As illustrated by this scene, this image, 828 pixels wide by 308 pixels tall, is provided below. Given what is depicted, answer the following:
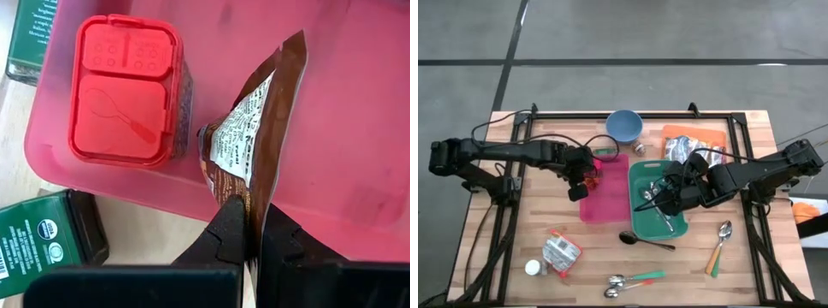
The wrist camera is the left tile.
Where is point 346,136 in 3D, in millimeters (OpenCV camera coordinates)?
(105, -13, 201)

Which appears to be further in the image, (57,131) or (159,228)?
(159,228)

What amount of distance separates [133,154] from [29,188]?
0.134 meters

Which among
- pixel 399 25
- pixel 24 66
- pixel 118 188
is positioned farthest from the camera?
pixel 399 25

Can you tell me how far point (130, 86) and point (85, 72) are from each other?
0.072 ft

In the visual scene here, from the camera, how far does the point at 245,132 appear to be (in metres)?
0.104

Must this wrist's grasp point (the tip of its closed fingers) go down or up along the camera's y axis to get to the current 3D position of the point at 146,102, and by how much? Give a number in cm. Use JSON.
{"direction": "up", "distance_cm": 4.3}

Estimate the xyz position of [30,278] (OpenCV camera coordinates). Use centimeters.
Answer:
(-11.2, 8.0, 17.9)

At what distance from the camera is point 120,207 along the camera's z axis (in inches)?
8.19

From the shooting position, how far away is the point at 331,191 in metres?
0.203

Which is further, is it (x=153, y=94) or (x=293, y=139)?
(x=293, y=139)

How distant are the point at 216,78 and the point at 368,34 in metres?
0.117

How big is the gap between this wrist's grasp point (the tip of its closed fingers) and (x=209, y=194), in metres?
0.094

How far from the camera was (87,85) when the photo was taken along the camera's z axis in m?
0.123

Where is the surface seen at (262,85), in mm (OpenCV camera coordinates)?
(21, -26, 102)

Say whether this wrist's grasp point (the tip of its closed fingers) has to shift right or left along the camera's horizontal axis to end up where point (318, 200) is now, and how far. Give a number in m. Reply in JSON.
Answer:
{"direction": "right", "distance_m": 0.070}

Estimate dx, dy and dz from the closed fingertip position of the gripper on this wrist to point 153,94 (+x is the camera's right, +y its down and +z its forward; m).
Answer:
(-0.036, -0.046, 0.013)

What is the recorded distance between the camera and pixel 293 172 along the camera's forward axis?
0.203 metres

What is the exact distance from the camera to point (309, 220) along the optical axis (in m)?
0.203

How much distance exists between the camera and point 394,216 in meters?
0.202

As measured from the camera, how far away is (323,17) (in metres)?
0.199

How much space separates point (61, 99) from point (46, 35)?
5.5cm

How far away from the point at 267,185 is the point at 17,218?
17.3 cm

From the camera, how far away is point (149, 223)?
0.681 feet

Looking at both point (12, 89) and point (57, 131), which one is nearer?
point (57, 131)

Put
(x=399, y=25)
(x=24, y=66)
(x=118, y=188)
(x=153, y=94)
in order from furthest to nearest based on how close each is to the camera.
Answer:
(x=399, y=25) > (x=24, y=66) > (x=118, y=188) > (x=153, y=94)

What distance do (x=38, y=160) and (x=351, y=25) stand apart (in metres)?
0.222
